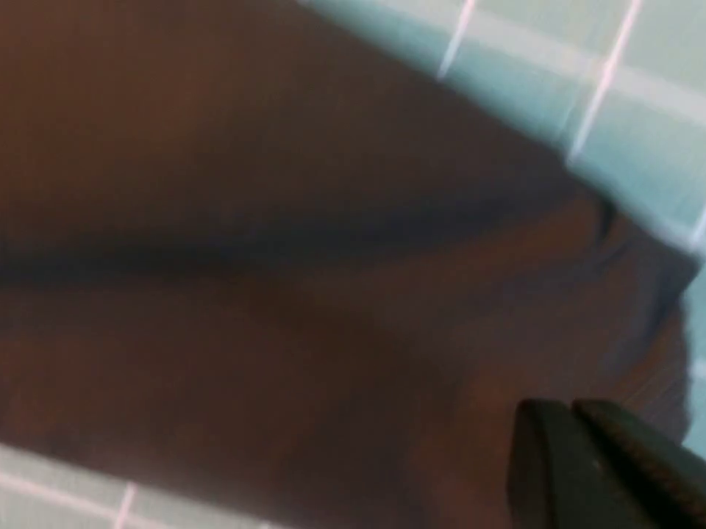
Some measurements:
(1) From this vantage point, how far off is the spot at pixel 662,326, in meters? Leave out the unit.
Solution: 0.215
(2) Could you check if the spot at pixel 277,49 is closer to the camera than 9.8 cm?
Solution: No
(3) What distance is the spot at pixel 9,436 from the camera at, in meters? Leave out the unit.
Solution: 0.220
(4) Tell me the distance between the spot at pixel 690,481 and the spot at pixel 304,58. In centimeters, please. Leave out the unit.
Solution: 15.7
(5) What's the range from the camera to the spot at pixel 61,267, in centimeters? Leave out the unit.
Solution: 21.3
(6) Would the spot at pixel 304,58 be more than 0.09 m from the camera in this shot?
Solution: Yes
